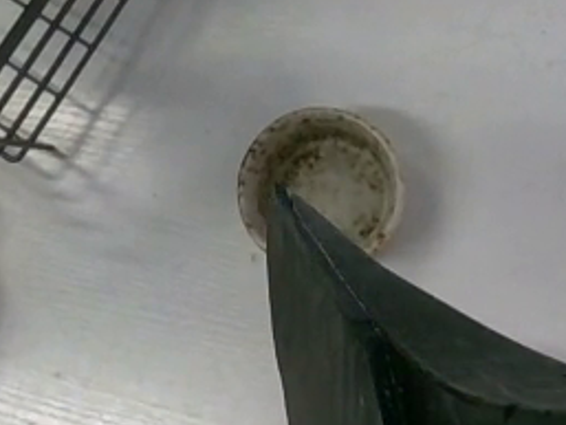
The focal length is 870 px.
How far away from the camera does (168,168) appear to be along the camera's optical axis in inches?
17.32

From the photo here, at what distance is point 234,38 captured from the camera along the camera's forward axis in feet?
1.45

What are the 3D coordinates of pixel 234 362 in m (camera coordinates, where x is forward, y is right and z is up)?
(0.422, -0.024, -0.070)

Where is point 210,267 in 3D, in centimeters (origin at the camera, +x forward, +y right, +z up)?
(43.0, -3.6, -2.6)

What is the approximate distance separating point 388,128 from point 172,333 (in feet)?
0.47

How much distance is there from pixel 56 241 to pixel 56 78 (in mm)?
89

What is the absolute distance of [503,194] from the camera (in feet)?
1.34

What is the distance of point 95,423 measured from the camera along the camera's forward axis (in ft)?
1.42

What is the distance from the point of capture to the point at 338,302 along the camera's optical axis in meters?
0.10

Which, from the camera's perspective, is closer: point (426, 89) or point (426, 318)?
point (426, 318)

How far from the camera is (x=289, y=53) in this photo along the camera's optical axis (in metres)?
0.43

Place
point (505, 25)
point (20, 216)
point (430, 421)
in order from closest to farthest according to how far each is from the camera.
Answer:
1. point (430, 421)
2. point (505, 25)
3. point (20, 216)

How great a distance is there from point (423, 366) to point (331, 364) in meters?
0.02

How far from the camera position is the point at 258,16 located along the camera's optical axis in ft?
1.44

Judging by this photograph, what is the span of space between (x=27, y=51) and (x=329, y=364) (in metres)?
0.41

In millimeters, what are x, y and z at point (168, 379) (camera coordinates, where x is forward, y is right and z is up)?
(427, -56, -80)

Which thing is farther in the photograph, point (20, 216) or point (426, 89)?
point (20, 216)

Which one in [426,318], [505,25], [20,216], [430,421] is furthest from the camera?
[20,216]

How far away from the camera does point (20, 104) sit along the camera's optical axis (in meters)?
0.46

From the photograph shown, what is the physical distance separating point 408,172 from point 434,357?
0.34m

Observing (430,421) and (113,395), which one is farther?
(113,395)

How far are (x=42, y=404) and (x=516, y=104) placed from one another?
0.892 feet

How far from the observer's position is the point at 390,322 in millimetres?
93
